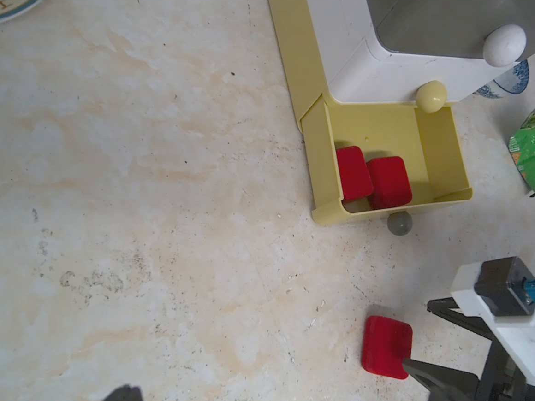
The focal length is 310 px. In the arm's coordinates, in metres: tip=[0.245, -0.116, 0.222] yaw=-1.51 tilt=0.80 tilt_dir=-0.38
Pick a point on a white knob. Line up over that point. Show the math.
White knob: at (506, 41)
Going straight down, the gripper lands at: (183, 330)
Offset right in the picture: about 0.205 m
Offset up in the picture: about 0.208 m
Picture right, in the arm's axes = (cos(yaw), sin(yaw)) = (cos(-1.51), sin(-1.51)) = (0.061, -0.998)
Picture up, in the arm's axes = (-sin(yaw), cos(yaw)) = (0.998, 0.061)
Move = offset right * picture right + offset up * picture up = 0.205 * (0.061, -0.998) + 0.208 * (0.998, 0.061) = (0.220, -0.192) m
Target = tip + move = (0.245, -0.116) + (0.220, -0.192) = (0.465, -0.308) m
Distance to move = sqrt(0.220^2 + (-0.192)^2) = 0.292 m
Lined up to begin with (within 0.02 m)? 0.292 >= 0.02, so no
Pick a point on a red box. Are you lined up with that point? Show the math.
Red box: at (386, 333)
Going straight down, the gripper lands at: (183, 330)
Offset right in the picture: about 0.215 m
Offset up in the picture: about -0.009 m
Picture right, in the arm's axes = (cos(yaw), sin(yaw)) = (cos(-1.51), sin(-1.51)) = (0.061, -0.998)
Picture up, in the arm's axes = (-sin(yaw), cos(yaw)) = (0.998, 0.061)
Move = offset right * picture right + offset up * picture up = 0.215 * (0.061, -0.998) + (-0.009) * (0.998, 0.061) = (0.004, -0.215) m
Target = tip + move = (0.245, -0.116) + (0.004, -0.215) = (0.249, -0.331) m
Distance to move = sqrt(0.004^2 + (-0.215)^2) = 0.215 m
Lined up (within 0.02 m)? 0.215 >= 0.02, so no
